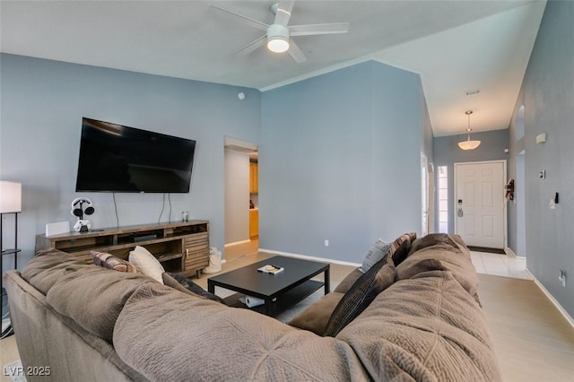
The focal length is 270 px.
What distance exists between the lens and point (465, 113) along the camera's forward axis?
5727 mm

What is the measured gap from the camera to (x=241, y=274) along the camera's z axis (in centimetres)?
258

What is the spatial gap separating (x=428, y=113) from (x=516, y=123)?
5.15 ft

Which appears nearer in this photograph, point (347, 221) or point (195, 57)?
point (195, 57)

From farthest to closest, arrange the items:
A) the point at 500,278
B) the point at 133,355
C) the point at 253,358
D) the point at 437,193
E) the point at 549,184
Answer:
the point at 437,193, the point at 500,278, the point at 549,184, the point at 133,355, the point at 253,358

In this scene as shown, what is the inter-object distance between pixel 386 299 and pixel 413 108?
14.3ft

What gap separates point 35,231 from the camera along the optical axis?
112 inches

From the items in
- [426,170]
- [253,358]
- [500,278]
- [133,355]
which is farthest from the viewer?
[426,170]

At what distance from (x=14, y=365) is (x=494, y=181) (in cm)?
841

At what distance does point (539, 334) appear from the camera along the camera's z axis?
2299 millimetres

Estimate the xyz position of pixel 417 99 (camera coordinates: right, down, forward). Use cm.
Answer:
(219, -154, 446)

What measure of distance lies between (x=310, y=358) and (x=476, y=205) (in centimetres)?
768

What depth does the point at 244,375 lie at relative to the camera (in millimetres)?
519

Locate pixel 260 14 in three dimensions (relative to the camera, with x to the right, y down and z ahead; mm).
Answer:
(-281, -1871, 2824)

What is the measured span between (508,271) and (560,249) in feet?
5.62

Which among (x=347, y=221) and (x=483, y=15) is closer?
(x=483, y=15)

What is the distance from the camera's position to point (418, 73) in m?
4.45

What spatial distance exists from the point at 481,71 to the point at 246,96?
157 inches

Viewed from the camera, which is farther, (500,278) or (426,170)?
(426,170)

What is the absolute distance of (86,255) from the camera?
265 centimetres

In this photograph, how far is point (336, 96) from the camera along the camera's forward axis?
468cm

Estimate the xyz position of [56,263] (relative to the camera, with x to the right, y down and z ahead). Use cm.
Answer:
(-121, 38, 139)

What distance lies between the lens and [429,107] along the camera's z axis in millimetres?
5652
